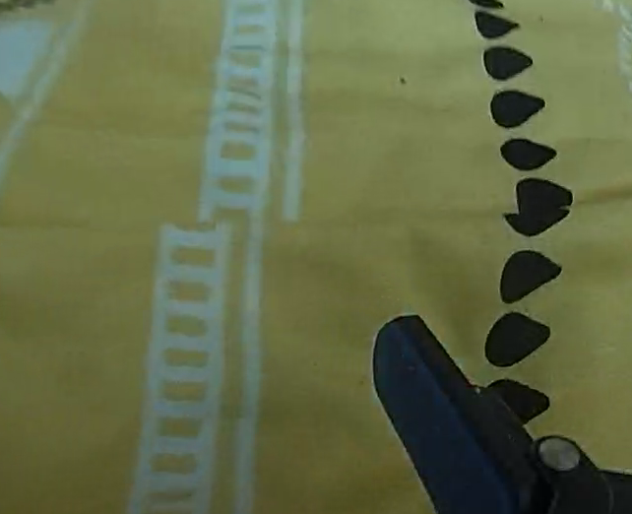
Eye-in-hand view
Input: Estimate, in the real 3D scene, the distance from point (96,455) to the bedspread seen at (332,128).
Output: ~11.0 cm
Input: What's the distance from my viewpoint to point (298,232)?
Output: ~15.8 cm
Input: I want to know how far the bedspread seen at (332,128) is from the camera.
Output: ~17.5 cm
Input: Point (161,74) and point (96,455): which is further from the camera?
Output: point (161,74)
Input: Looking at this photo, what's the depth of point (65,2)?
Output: ~19.6 cm
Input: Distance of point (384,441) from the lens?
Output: ~14.6 cm
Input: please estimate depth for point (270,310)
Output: ~15.0 cm
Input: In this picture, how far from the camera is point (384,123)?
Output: ~17.9 cm
